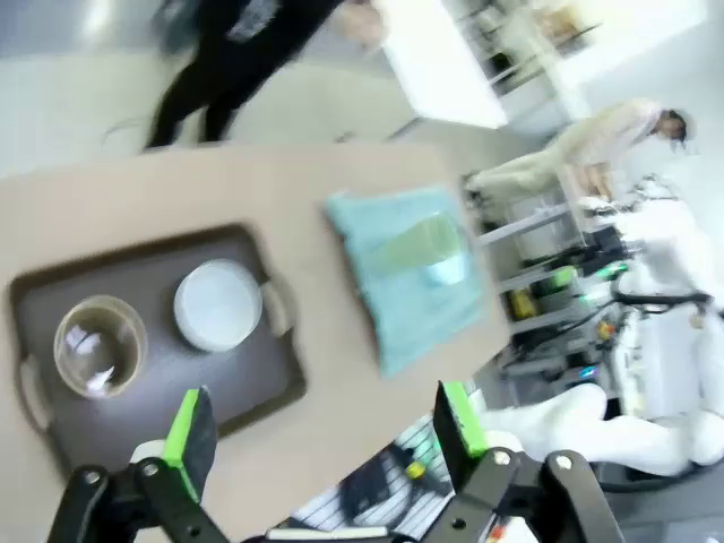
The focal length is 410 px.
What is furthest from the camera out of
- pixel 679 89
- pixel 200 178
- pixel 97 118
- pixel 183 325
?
pixel 679 89

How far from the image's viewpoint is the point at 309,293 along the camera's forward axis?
699 millimetres

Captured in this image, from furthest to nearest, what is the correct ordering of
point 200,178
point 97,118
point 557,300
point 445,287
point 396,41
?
point 557,300 > point 97,118 > point 396,41 > point 445,287 > point 200,178

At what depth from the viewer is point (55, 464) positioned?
14.55 inches

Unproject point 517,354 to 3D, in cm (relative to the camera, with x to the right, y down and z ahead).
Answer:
(108.4, 49.1, 253.8)

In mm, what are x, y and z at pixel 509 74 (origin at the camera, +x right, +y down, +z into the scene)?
(1583, -2091, 3598)

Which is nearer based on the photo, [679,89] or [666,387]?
[666,387]

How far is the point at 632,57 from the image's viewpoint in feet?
9.609

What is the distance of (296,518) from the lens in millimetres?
699

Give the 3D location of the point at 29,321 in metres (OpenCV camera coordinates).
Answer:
(-0.406, 0.052, 0.401)

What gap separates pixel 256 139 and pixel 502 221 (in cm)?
223.1

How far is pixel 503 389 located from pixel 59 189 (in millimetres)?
2742

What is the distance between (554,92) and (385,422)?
152.64 inches

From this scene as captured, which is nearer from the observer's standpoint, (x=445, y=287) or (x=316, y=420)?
(x=316, y=420)

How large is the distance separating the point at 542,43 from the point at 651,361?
115.96 inches

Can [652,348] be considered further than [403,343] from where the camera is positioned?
Yes

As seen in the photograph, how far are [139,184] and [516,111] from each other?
4062 mm

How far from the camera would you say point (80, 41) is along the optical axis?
1.301m

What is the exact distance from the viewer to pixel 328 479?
620mm

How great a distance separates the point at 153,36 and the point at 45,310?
173.9 cm

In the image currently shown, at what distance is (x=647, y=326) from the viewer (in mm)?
2138

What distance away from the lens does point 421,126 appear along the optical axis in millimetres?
2818

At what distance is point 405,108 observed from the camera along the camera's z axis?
2671mm
